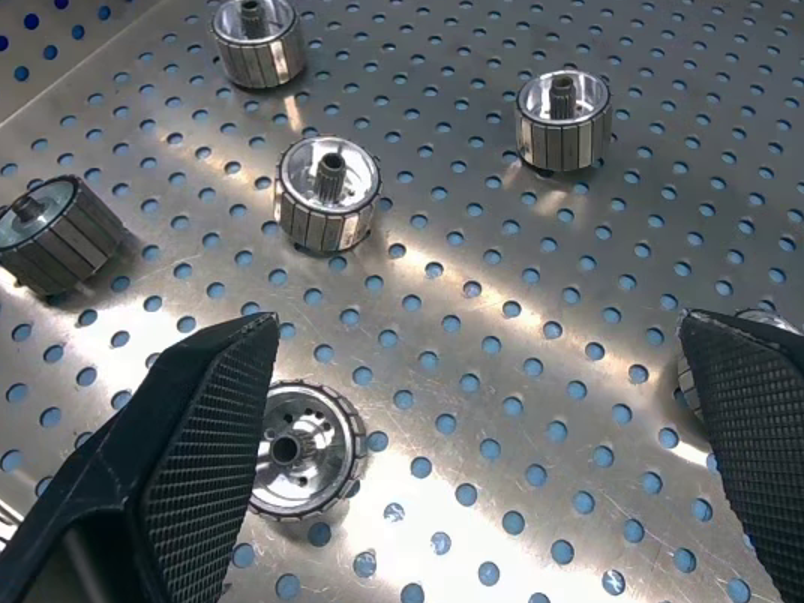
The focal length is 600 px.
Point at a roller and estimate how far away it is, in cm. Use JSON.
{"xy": [297, 467], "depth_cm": 16.4}
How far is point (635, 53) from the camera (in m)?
0.29
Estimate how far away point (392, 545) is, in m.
0.17
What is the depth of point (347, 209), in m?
0.21
